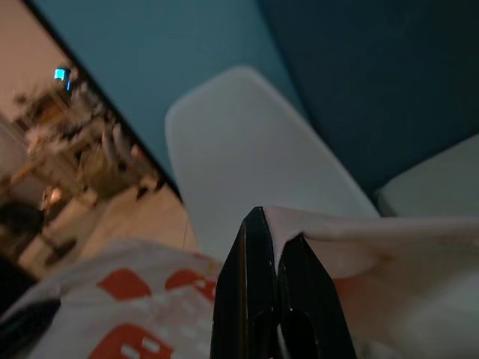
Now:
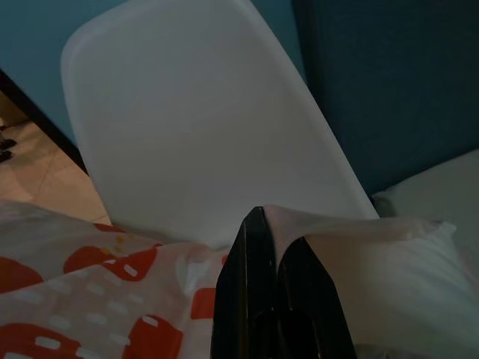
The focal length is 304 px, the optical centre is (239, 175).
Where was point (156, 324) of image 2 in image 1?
hidden
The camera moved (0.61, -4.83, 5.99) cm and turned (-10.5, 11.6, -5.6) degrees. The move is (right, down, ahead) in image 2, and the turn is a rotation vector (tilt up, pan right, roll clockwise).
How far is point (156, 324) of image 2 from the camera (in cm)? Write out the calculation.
In image 1: hidden, so can't triangulate
Depth by eye ≈ 28.0 cm
